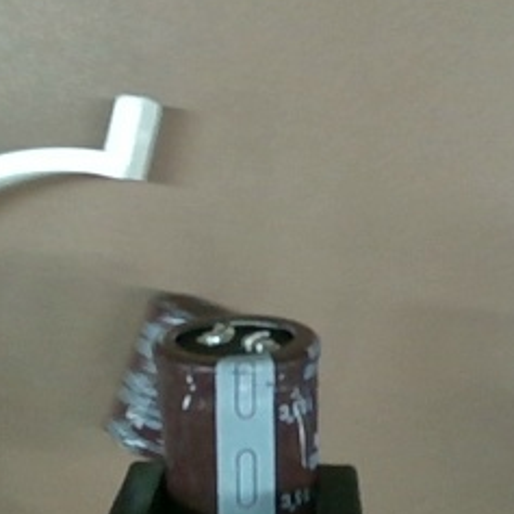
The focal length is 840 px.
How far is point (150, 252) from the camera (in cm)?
27.7
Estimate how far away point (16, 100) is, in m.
0.274
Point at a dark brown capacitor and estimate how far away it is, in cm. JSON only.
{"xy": [235, 376], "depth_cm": 13.9}
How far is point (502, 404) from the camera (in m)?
0.276
